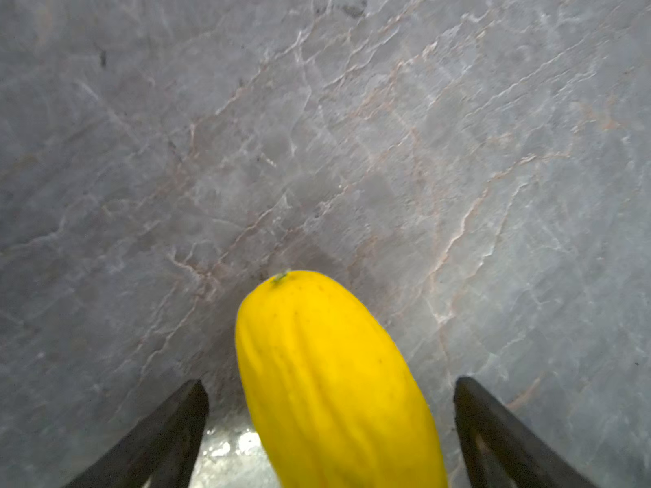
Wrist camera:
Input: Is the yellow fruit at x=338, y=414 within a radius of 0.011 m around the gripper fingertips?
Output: no
